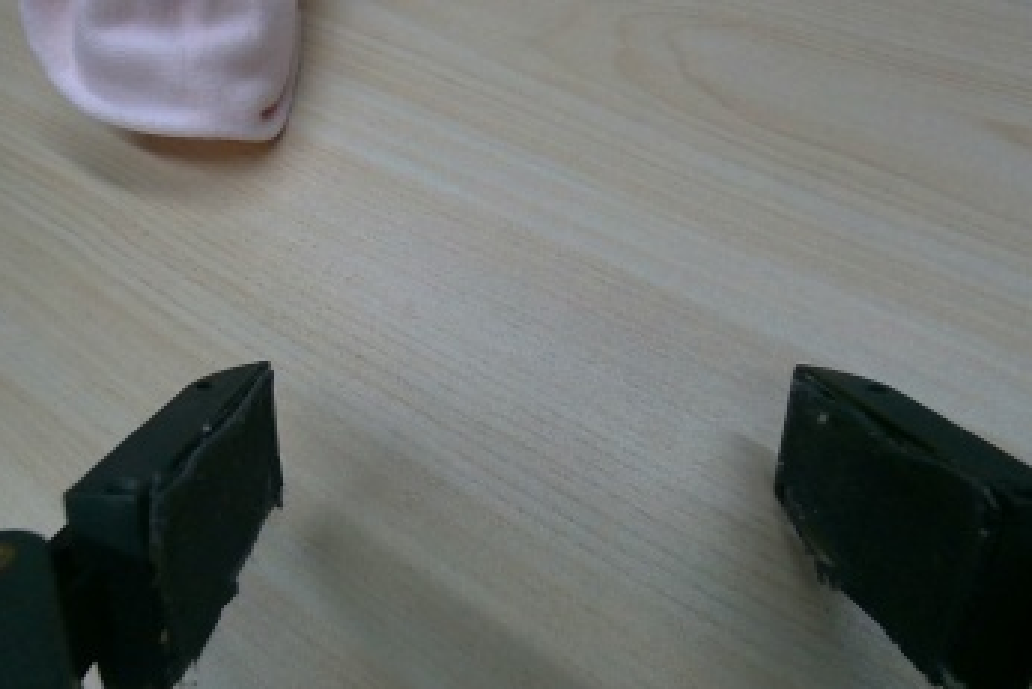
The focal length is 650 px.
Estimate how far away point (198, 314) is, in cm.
13.3
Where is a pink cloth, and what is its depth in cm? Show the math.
Position in the image: (174, 67)
Edges: (46, 70), (296, 70)
Apparent span = 296 − 46 = 250 px
True span ≈ 5.5 cm
Depth = focal length × true span / apparent span = 650 × 5.5 / 250 = 14.3 cm
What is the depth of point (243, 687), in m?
0.099
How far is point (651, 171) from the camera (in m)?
0.138
